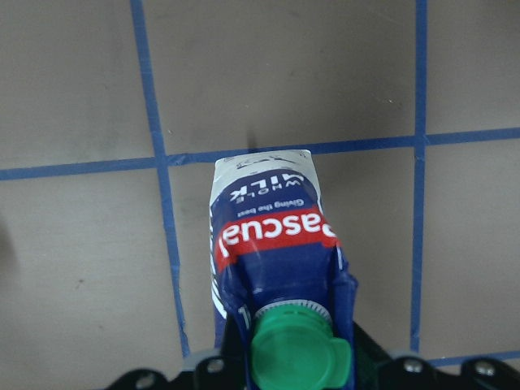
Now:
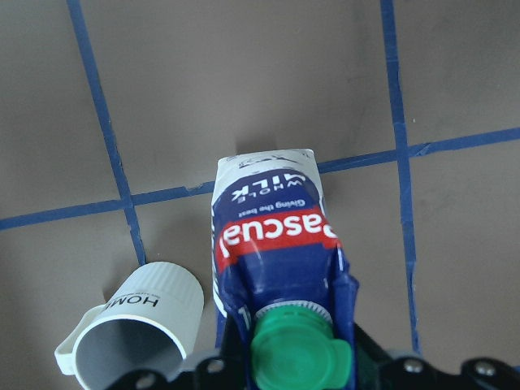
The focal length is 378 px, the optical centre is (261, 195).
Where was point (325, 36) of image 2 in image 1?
[82, 44]
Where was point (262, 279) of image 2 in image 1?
moved
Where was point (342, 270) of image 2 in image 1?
moved
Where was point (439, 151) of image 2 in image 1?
[195, 162]
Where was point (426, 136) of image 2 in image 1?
[183, 148]
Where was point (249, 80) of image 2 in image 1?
[11, 77]
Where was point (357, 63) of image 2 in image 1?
[114, 72]
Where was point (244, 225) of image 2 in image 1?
moved
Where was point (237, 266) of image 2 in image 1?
moved
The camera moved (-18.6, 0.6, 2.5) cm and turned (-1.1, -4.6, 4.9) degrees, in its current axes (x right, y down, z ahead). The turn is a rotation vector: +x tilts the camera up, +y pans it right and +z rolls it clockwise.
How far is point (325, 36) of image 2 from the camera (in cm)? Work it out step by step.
In image 1: (82, 44)
Lens distortion: small
With the camera's turn undone = (82, 44) rotated by (1.1, 4.6, -4.9) degrees = (105, 55)
Shift in x = 105 - 325 = -220 px
Pixels from centre = 105 - 261 = -156 px
Depth = (focal length * move right - pixels from centre * move ahead) / shift = (378 * (-18.6) - (-156) * 2.5) / (-220) = (-7030.8 - (-390)) / (-220) = -6640.8 / (-220) = 30.2 cm
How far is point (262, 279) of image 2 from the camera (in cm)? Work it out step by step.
In image 1: it moved, so can't triangulate
Depth ≈ 15.1 cm
